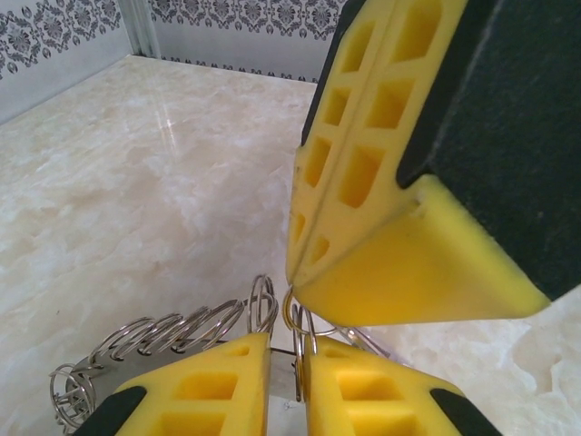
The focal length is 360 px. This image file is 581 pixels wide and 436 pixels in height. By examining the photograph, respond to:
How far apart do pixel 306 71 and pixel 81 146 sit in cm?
38.0

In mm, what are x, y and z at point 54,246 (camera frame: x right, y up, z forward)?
(-205, -23, 316)

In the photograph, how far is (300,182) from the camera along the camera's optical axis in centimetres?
8.2

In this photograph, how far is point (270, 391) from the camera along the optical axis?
22.5cm

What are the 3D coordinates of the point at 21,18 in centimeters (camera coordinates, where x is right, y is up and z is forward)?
(-37.4, 28.7, 50.2)

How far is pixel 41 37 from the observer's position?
0.53m

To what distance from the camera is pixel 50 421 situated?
215 mm

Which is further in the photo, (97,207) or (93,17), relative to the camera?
(93,17)

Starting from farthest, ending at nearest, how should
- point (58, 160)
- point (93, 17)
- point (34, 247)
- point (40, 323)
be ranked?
point (93, 17), point (58, 160), point (34, 247), point (40, 323)

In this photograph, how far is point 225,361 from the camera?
75 millimetres

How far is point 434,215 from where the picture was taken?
0.05 metres

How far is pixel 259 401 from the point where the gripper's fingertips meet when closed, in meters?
0.03

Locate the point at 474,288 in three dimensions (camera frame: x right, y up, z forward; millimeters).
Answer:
(29, -10, 54)

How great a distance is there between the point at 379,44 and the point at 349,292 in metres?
0.04

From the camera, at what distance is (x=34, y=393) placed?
227 mm

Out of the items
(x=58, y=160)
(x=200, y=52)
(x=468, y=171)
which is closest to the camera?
(x=468, y=171)

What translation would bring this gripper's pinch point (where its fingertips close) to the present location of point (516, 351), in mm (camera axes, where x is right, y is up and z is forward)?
(157, -54, 146)

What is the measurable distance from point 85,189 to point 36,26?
0.33m

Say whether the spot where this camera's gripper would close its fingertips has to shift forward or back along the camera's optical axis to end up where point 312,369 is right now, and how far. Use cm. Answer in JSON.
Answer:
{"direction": "back", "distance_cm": 2.1}

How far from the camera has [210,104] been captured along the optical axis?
50.3cm

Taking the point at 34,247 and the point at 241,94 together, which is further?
the point at 241,94

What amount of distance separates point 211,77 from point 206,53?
5.57 inches

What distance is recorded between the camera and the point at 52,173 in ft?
1.30

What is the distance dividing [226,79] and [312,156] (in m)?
0.53

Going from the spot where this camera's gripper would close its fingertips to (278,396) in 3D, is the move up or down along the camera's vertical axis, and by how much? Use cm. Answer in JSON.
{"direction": "down", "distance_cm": 7.6}

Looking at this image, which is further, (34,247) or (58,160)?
(58,160)

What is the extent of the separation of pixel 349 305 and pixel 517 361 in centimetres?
23.3
